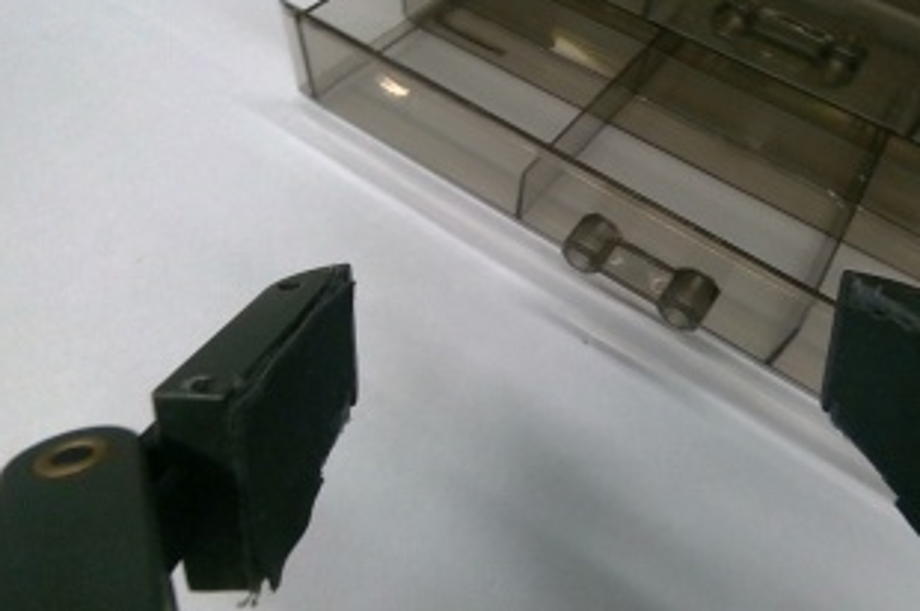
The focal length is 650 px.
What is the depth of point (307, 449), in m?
0.074
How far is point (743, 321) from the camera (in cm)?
14.7
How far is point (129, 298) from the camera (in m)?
0.149
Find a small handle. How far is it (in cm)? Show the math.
Position in the image: (684, 292)
Edge pixels: (574, 231), (706, 311)
Apparent size = sqrt((706 - 574)^2 + (311 - 231)^2) = 154 px
Actual size ≈ 3.4 cm
Distance from the camera = focal length * actual size / apparent size = 650 * 3.4 / 154 = 14.4 cm
